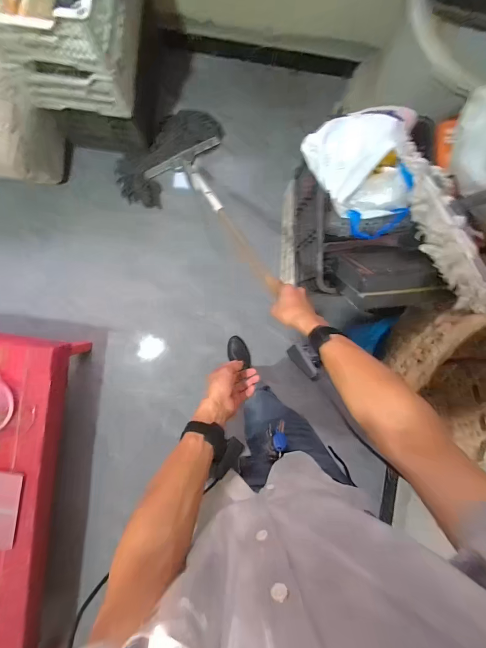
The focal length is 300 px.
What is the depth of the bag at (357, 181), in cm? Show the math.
Opposite edges: (366, 109), (366, 239)
Real size ~ 33.8 cm
Apparent size = 239 - 109 = 130 px
Distance from the camera = focal length * real size / apparent size = 300 * 33.8 / 130 = 78.0 cm
